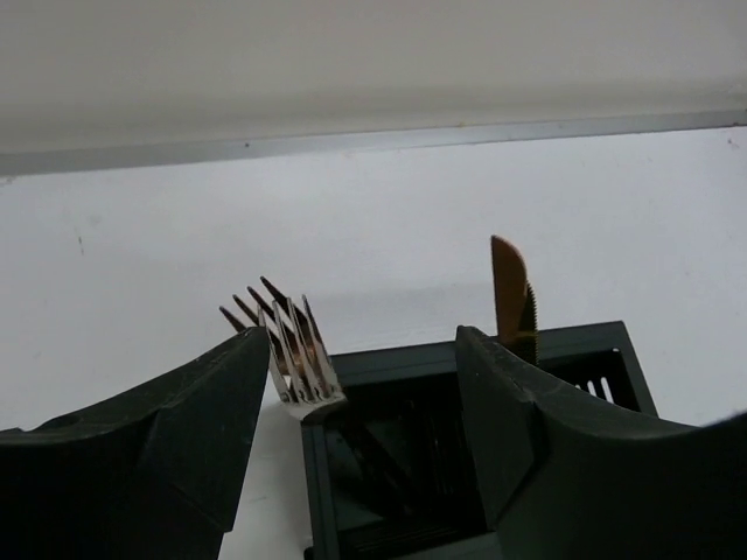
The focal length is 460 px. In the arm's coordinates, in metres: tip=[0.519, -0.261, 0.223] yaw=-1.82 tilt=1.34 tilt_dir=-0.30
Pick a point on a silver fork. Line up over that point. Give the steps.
Silver fork: at (301, 372)
Going straight down, the gripper lands at: (340, 370)
Gap right in the picture ≈ -0.016 m
Gap up in the picture ≈ -0.002 m
Picture right, in the arm's axes = (cos(yaw), sin(yaw)) = (cos(-1.82), sin(-1.82)) = (-0.247, -0.969)
Picture up, in the arm's axes = (-sin(yaw), cos(yaw)) = (0.969, -0.247)
Move = gap right × picture right + gap up × picture up = -0.016 × (-0.247, -0.969) + (-0.002) × (0.969, -0.247) = (0.002, 0.016) m
Goal = tip + move = (0.519, -0.261) + (0.002, 0.016) = (0.521, -0.245) m
Length of the move = √(0.002² + 0.016²) = 0.016 m
Already lined up (within 0.02 m)? 0.016 < 0.02, so yes
